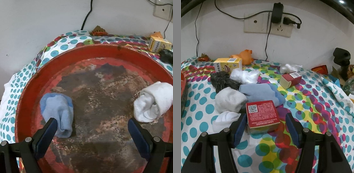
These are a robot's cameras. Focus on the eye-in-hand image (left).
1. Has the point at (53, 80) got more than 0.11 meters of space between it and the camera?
yes
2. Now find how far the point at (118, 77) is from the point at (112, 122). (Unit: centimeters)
10.3 centimeters
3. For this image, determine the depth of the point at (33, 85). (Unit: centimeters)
18.6 centimeters
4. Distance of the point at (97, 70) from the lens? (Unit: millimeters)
229 millimeters
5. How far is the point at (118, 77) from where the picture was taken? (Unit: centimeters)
21.0 centimeters
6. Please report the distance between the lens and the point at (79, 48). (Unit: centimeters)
23.0 centimeters
